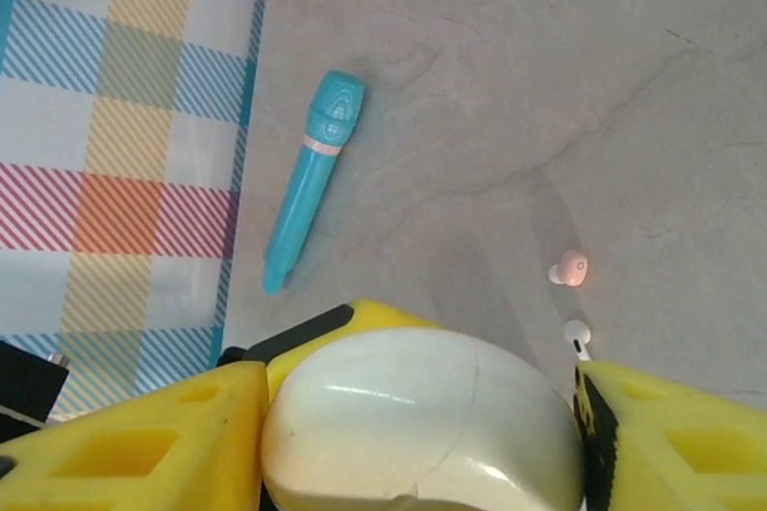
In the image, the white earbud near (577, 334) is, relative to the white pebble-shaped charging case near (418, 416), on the right.
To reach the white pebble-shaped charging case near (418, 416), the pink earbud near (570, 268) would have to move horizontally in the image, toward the left.
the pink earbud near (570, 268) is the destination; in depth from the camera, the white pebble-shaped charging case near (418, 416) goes farther
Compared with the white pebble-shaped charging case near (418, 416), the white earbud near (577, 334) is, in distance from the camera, farther.
